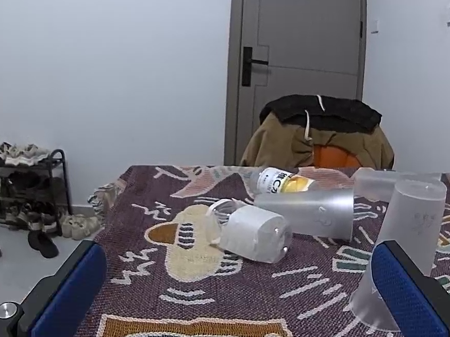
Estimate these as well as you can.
how long is the white bottle seen at <254, 234> actually, not in the image
Answer in a sentence. Lengthwise, the white bottle seen at <254, 234> comes in at around 103 mm.
The white bottle seen at <254, 234> width? Answer in a sentence. The span of the white bottle seen at <254, 234> from edge to edge is 68 mm.
Is the white bottle seen at <254, 234> farther from the camera than the yellow-label bottle seen at <280, 180>, or is it the other way around? Answer in a sentence. In terms of distance to the camera, between the white bottle seen at <254, 234> and the yellow-label bottle seen at <280, 180> the larger belongs to the yellow-label bottle.
Please compute the straight-line distance between the yellow-label bottle seen at <280, 180> and the white bottle seen at <254, 234>. Answer in a sentence. The direct distance between the yellow-label bottle seen at <280, 180> and the white bottle seen at <254, 234> works out to 199 mm.
